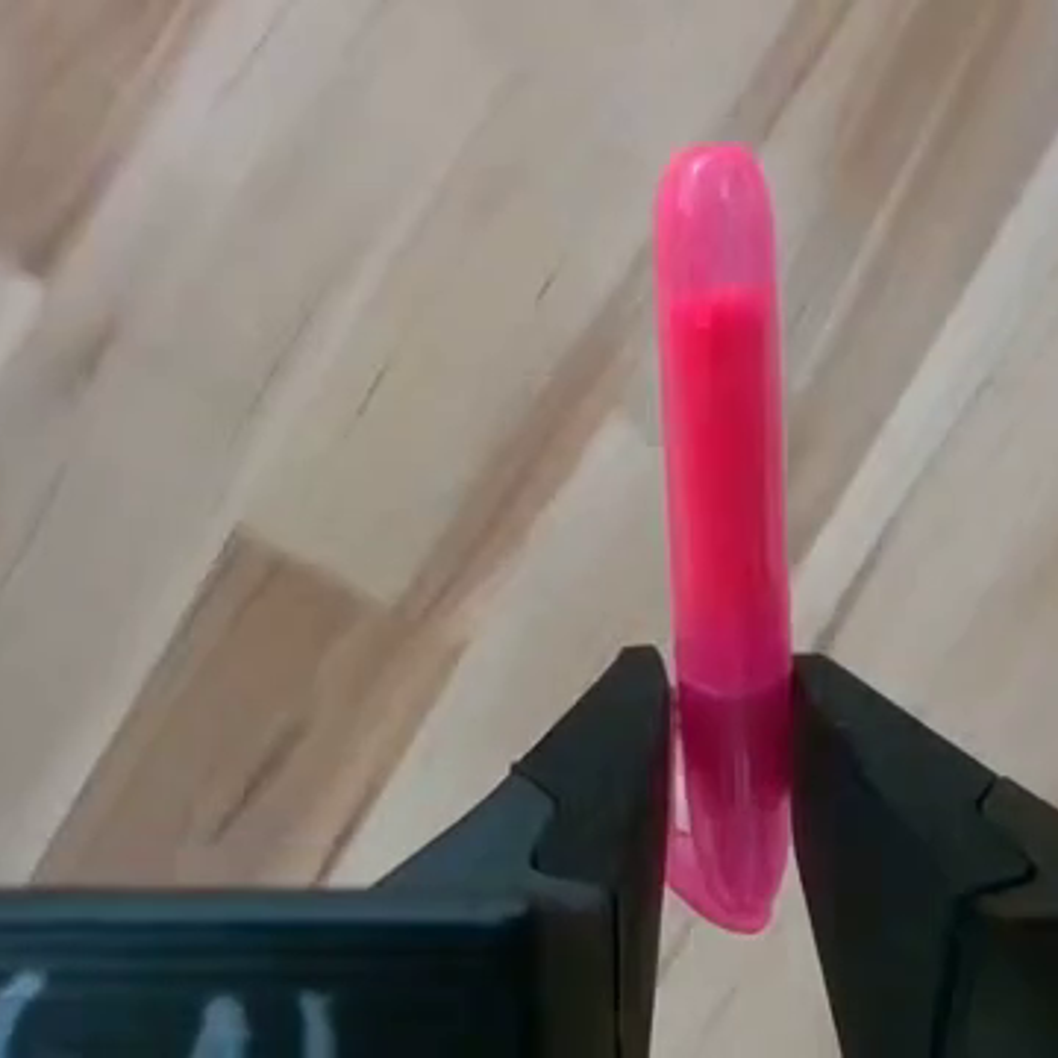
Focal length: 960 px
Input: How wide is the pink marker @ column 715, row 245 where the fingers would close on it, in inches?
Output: My estimate is 0.4 inches.
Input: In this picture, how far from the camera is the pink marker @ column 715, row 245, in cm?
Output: The pink marker @ column 715, row 245 sits about 7.8 centimeters away.
